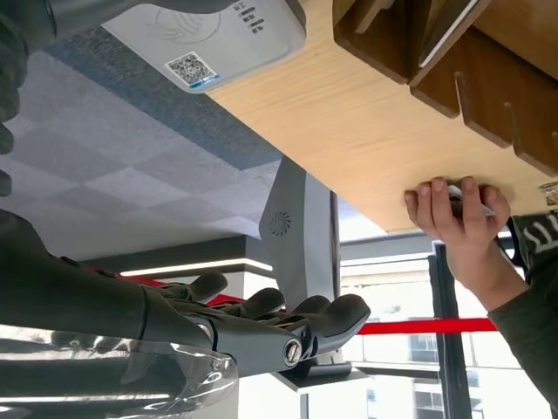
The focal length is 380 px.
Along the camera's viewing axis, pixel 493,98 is 159 millimetres out.
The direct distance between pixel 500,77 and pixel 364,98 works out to 126 millimetres.
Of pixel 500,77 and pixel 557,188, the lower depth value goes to pixel 500,77.
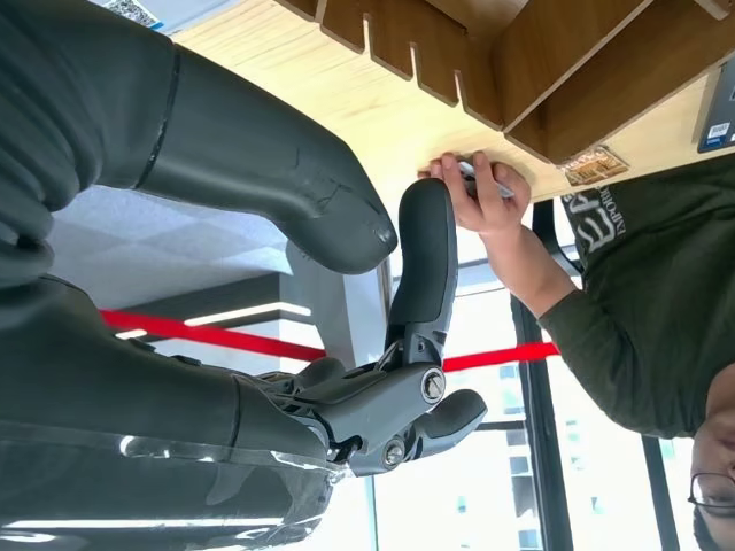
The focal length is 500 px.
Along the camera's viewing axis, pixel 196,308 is 3577 millimetres out.
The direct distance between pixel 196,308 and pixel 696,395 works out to 3342 millimetres.
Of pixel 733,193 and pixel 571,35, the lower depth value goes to pixel 571,35.
